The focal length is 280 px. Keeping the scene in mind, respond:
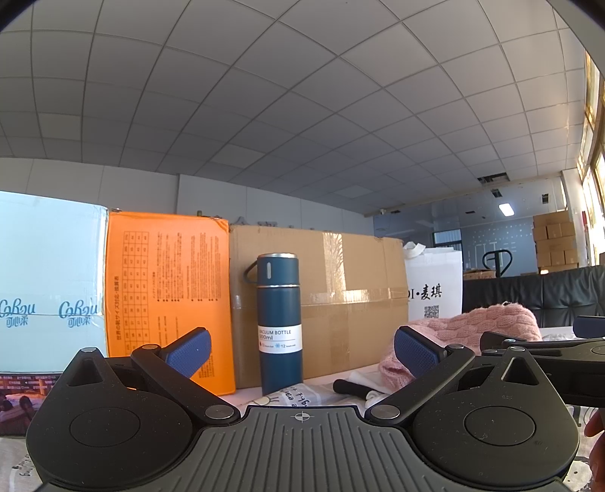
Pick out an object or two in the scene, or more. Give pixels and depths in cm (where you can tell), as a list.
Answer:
- taped cardboard box (340, 299): 52.7 cm
- dark blue vacuum bottle (279, 322): 38.4 cm
- pale blue box (49, 280)
- orange box (166, 295): 36.8 cm

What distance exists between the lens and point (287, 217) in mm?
4522

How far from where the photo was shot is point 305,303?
0.49 meters

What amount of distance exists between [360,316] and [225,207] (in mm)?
3651

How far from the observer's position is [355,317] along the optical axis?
53.8 cm

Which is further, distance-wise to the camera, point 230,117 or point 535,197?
point 535,197

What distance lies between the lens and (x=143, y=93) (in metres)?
1.81

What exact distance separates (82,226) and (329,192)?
4.40m

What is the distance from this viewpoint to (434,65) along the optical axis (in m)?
1.64

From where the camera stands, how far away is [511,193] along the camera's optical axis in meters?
3.86

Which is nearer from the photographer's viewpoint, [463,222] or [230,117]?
[230,117]

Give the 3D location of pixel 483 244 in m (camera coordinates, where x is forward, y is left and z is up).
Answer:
(4.866, -3.658, 0.304)

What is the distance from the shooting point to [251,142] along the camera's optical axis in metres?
2.91

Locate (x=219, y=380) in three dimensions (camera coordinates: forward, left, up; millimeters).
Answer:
(386, 125, -181)

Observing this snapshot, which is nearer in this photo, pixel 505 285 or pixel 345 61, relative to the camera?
pixel 505 285

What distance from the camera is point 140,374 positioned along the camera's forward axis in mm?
77

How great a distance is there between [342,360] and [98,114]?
2908 millimetres

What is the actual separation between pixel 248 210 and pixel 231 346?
3857 mm
